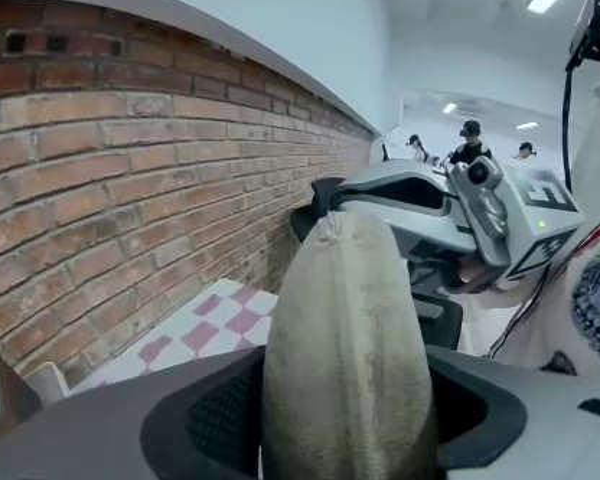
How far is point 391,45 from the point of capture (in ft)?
6.31

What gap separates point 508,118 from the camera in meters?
2.15

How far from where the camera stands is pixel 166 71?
1.295 ft

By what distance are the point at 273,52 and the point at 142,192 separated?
497mm

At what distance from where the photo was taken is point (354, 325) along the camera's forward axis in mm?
75

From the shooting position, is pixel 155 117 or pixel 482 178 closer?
pixel 482 178

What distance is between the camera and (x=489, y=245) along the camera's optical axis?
11.5 centimetres

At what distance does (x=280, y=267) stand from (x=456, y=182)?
98.4 centimetres

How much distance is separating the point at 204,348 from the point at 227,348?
0.175ft

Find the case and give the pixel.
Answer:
(351, 374)

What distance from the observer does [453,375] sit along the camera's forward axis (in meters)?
0.06

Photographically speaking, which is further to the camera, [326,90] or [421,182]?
[326,90]

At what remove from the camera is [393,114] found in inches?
92.85

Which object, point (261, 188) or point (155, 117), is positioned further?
point (261, 188)

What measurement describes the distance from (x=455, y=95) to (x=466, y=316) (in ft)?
8.50

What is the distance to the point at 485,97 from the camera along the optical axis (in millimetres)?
1743

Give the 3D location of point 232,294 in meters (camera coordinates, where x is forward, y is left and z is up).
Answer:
(0.632, 0.200, -0.161)

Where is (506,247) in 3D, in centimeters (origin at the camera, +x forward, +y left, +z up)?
(11.1, -14.3, -0.5)
